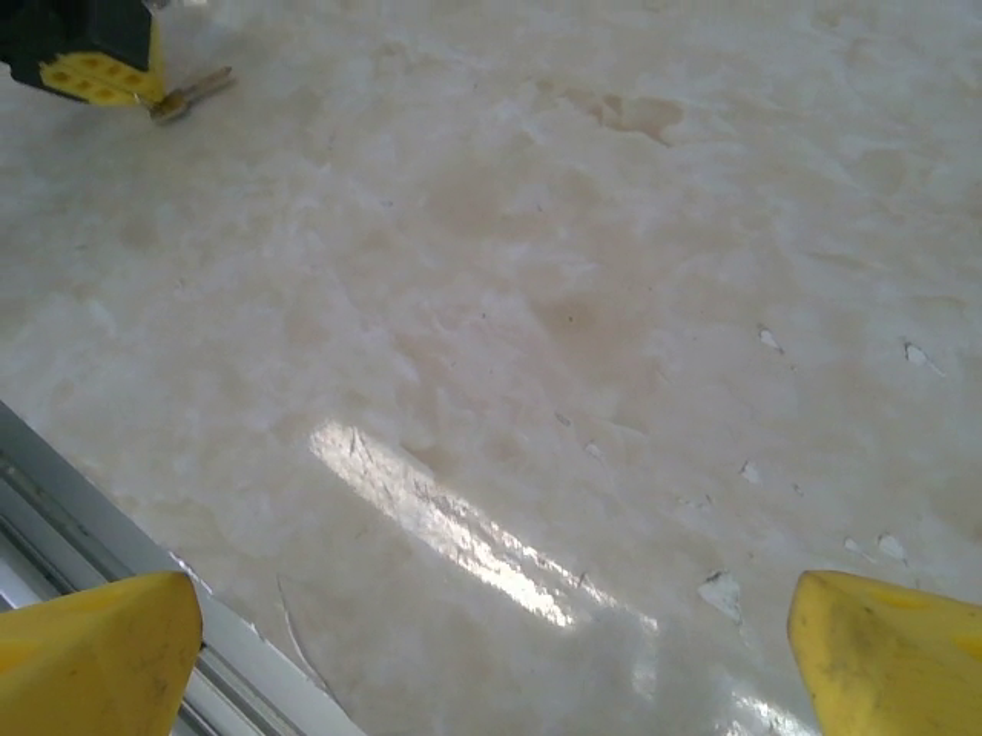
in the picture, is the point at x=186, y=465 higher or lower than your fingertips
The point at x=186, y=465 is higher in the picture.

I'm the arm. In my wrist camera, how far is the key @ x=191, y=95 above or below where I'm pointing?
Measured in the wrist cam image, the key @ x=191, y=95's vertical distance from the end effector's aim line is 6.7 cm up.

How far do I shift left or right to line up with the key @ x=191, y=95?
To be in line with the key @ x=191, y=95, the fingertips should slide 17.1 cm to the left.

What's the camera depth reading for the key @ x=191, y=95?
In this image, the depth of the key @ x=191, y=95 is roughly 34.1 cm.

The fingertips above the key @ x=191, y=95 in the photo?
No.

